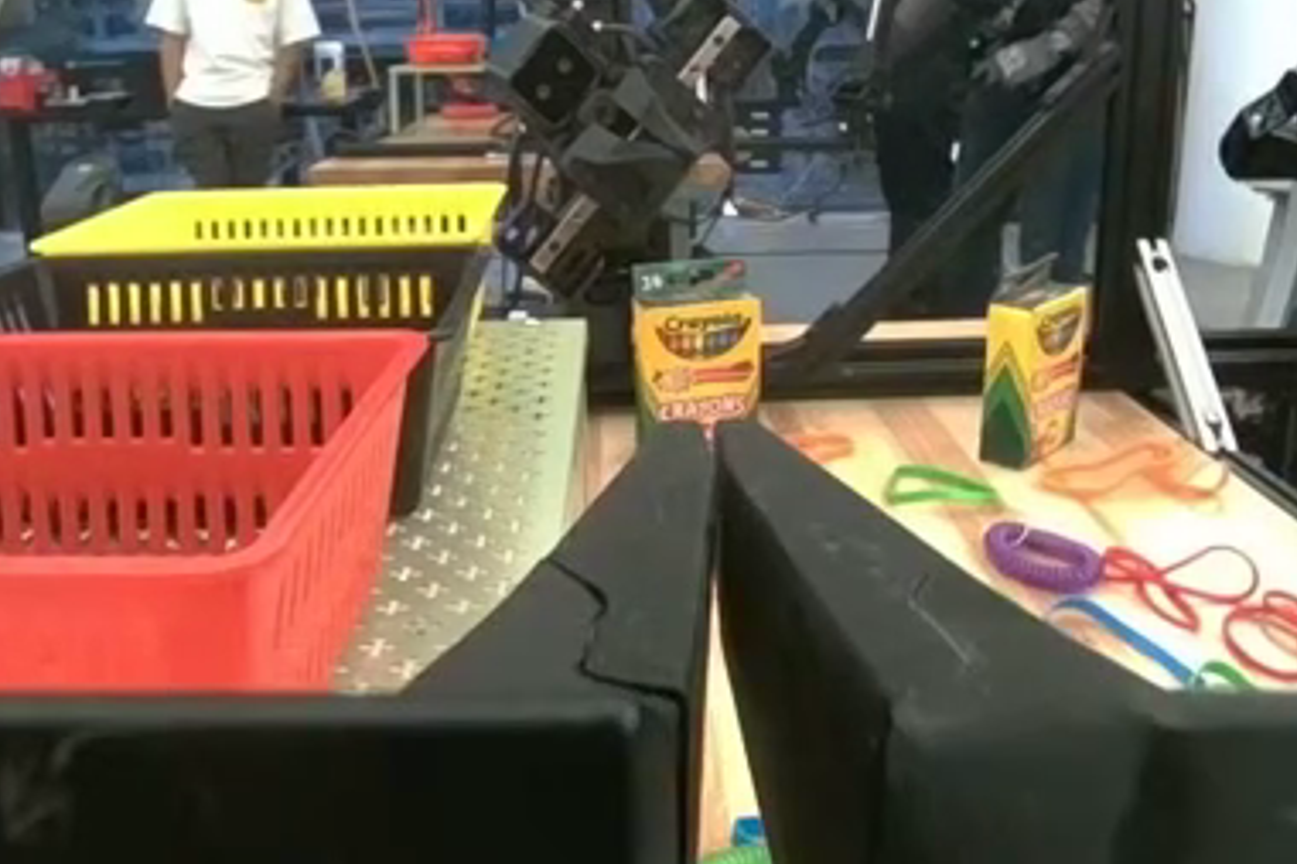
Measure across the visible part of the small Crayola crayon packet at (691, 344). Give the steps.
True size ~ 7.4 cm
Endpoints: (636, 344), (759, 344)
Apparent size = 759 - 636 = 123 px
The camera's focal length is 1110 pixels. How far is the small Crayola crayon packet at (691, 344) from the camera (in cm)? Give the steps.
Depth = focal length * true size / apparent size = 1110 * 7.4 / 123 = 66.8 cm
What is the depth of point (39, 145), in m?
4.450
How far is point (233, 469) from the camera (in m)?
0.254
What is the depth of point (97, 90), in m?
4.227
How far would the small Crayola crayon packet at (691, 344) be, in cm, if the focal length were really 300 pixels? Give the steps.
Depth = focal length * true size / apparent size = 300 * 7.4 / 123 = 18.0 cm
